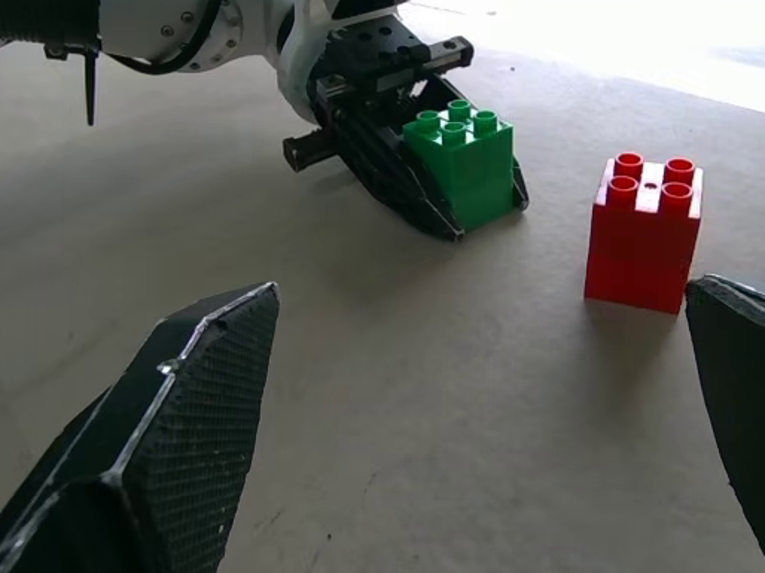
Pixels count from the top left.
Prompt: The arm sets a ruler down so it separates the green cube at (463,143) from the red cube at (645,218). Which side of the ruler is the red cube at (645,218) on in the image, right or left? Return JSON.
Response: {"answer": "right"}

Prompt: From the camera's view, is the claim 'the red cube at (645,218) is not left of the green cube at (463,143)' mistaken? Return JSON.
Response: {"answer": "no"}

